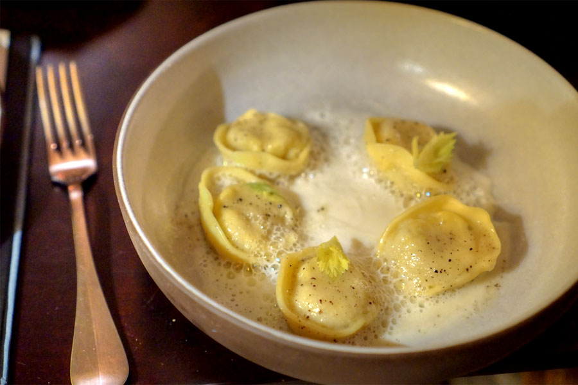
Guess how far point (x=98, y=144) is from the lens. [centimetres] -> 33.5
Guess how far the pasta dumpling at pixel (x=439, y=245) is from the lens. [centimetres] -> 29.6
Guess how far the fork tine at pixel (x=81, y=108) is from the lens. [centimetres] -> 34.3
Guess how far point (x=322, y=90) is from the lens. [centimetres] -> 36.0
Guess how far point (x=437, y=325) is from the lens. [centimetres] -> 28.1
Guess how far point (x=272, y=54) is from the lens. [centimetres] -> 35.1
